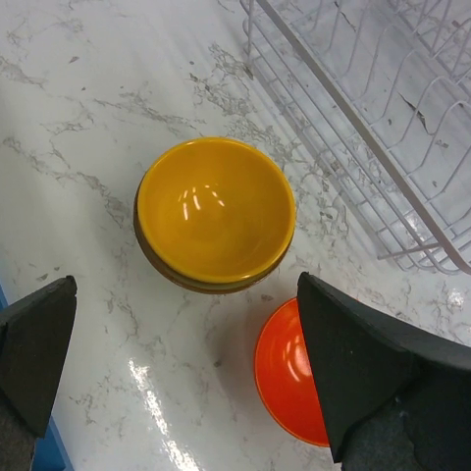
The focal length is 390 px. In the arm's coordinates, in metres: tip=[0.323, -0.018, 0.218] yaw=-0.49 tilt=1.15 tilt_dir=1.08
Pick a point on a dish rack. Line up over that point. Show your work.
Dish rack: at (384, 85)
Spot straight below the gripper: (191, 318)
Offset right in the picture ≈ 0.209 m
Offset up in the picture ≈ 0.243 m
Picture right, in the arm's axes = (cos(yaw), sin(yaw)) = (cos(-0.49), sin(-0.49)) = (0.882, -0.471)
Picture up, in the arm's axes = (-sin(yaw), cos(yaw)) = (0.471, 0.882)
Move = offset right × picture right + offset up × picture up = 0.209 × (0.882, -0.471) + 0.243 × (0.471, 0.882) = (0.299, 0.116) m
Goal = tip + move = (0.323, -0.018) + (0.299, 0.116) = (0.622, 0.098) m
Distance to move = √(0.299² + 0.116²) = 0.321 m
Lined up before moving (within 0.02 m)? 0.321 ≥ 0.02, so no
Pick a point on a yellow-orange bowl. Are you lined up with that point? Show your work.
Yellow-orange bowl: at (216, 205)
Spot straight below the gripper: (191, 318)
Offset right in the picture ≈ 0.020 m
Offset up in the picture ≈ 0.083 m
Picture right, in the arm's axes = (cos(yaw), sin(yaw)) = (cos(-0.49), sin(-0.49)) = (0.882, -0.471)
Picture up, in the arm's axes = (-sin(yaw), cos(yaw)) = (0.471, 0.882)
Move = offset right × picture right + offset up × picture up = 0.020 × (0.882, -0.471) + 0.083 × (0.471, 0.882) = (0.057, 0.064) m
Goal = tip + move = (0.323, -0.018) + (0.057, 0.064) = (0.380, 0.046) m
Distance to move = √(0.057² + 0.064²) = 0.086 m
Lined up (within 0.02 m)? 0.086 ≥ 0.02, so no
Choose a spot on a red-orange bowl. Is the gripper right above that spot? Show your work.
Red-orange bowl: at (286, 385)
Spot straight below the gripper: (191, 318)
Offset right in the picture ≈ 0.074 m
Offset up in the picture ≈ -0.054 m
Picture right, in the arm's axes = (cos(yaw), sin(yaw)) = (cos(-0.49), sin(-0.49)) = (0.882, -0.471)
Picture up, in the arm's axes = (-sin(yaw), cos(yaw)) = (0.471, 0.882)
Move = offset right × picture right + offset up × picture up = 0.074 × (0.882, -0.471) + (-0.054) × (0.471, 0.882) = (0.040, -0.082) m
Goal = tip + move = (0.323, -0.018) + (0.040, -0.082) = (0.363, -0.100) m
Distance to move = √(0.040² + (-0.082)²) = 0.091 m
Lined up (within 0.02 m)? 0.091 ≥ 0.02, so no
